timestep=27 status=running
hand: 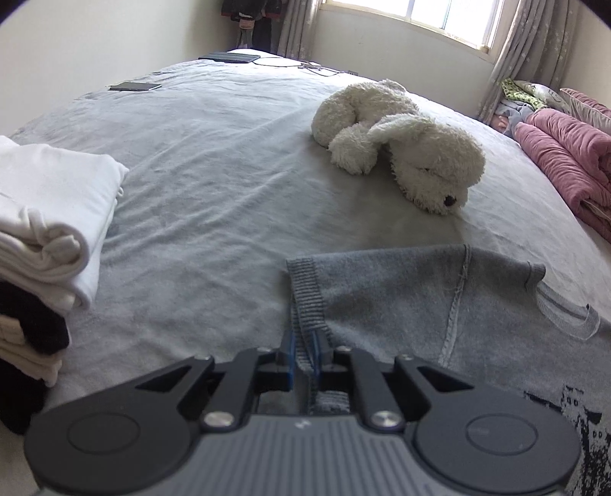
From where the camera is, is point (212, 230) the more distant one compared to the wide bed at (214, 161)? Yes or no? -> No
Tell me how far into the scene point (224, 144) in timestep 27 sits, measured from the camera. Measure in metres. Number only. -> 0.362
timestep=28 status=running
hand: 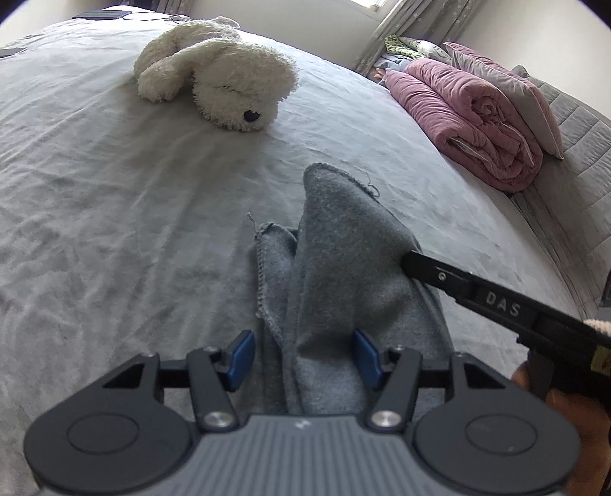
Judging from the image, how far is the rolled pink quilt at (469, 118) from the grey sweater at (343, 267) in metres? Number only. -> 0.909
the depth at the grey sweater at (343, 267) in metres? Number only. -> 0.161
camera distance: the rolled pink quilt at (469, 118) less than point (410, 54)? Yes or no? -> Yes
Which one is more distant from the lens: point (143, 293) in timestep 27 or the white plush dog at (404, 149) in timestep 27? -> white plush dog at (404, 149) in timestep 27
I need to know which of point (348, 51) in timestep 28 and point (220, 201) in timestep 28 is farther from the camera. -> point (348, 51) in timestep 28
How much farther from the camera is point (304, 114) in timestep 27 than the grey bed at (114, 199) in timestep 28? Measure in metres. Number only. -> 0.315
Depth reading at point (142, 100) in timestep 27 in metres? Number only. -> 0.511
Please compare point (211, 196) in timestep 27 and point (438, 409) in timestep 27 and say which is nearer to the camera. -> point (438, 409) in timestep 27
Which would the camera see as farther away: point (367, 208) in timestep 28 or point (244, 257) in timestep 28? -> point (244, 257) in timestep 28
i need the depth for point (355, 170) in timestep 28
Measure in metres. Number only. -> 0.381
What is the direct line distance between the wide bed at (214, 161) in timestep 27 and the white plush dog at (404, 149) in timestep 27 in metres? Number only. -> 0.237
